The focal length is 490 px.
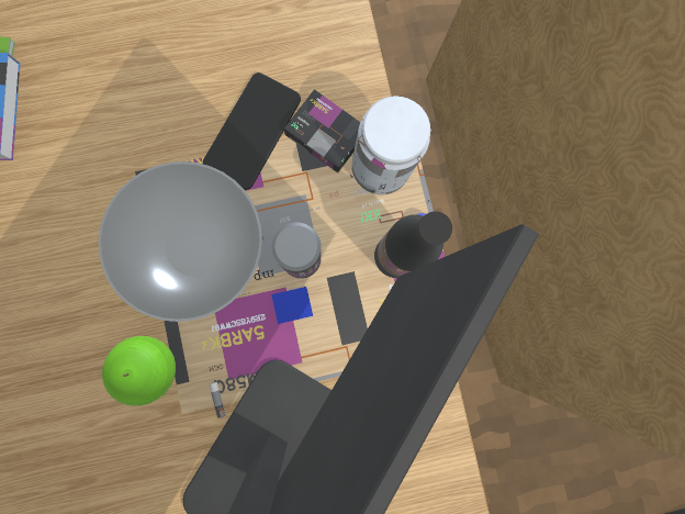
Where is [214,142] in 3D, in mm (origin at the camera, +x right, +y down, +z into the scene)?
(-172, -154, 663)

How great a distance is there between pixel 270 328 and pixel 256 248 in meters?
0.113

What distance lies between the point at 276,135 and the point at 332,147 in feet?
0.265

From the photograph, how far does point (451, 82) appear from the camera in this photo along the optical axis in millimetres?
1369

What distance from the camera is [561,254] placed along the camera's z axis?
97.0 cm

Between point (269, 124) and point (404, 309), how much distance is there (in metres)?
0.404

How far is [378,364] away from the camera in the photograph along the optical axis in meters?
0.333

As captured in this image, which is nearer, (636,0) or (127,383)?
(127,383)

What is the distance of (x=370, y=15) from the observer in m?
0.701

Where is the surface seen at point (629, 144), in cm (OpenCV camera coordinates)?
(41.4, -16.2, 71.1)

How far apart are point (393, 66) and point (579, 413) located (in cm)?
114.5

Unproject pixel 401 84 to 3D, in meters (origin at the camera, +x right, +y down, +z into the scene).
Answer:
(0.189, -0.558, 1.589)

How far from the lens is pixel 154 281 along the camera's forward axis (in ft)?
2.066

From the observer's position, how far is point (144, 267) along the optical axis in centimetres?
63.1

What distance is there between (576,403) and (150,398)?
2.828 feet

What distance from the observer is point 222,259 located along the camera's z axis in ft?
2.136

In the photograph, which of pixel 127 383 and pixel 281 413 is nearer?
pixel 127 383

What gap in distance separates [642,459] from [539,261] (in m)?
0.880

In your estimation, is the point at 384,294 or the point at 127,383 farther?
the point at 384,294

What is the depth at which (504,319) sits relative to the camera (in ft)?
4.426

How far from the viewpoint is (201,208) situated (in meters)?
0.653
